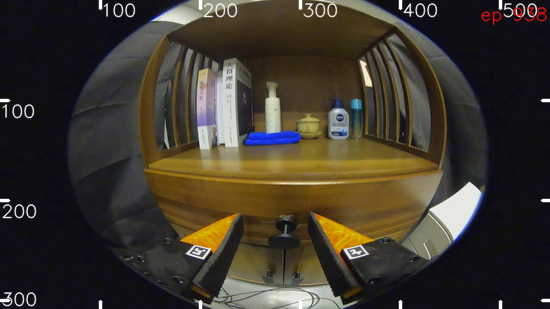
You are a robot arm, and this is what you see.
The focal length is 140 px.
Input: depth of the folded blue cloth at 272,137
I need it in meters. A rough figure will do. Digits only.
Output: 0.34
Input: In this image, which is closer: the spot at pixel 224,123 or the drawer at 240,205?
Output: drawer at 240,205
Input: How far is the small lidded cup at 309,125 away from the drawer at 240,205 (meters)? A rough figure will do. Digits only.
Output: 0.31
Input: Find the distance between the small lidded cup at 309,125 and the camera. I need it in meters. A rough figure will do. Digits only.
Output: 0.39
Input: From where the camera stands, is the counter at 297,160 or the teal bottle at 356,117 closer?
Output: counter
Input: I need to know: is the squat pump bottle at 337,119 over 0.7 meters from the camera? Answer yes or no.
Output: No
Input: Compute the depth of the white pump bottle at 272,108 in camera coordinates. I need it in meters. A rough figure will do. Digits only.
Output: 0.38
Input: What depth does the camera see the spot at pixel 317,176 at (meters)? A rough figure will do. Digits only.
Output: 0.15
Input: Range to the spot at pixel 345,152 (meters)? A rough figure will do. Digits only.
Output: 0.24
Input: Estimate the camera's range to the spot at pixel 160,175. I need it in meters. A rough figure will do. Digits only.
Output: 0.17
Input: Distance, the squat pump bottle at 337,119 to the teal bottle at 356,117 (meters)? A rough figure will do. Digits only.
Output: 0.06
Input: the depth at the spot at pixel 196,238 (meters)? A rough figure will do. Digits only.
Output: 0.08
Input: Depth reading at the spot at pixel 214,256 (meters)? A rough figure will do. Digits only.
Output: 0.06
